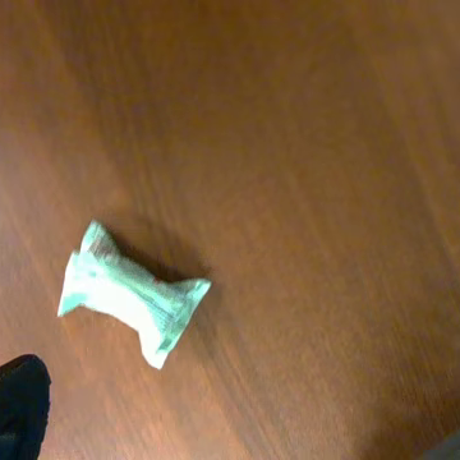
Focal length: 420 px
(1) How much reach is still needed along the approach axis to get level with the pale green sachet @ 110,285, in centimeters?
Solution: around 21.6 cm
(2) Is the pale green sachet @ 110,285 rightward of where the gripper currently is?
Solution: no
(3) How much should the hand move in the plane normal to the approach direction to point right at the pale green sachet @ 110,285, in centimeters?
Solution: left 14.1 cm, down 11.9 cm
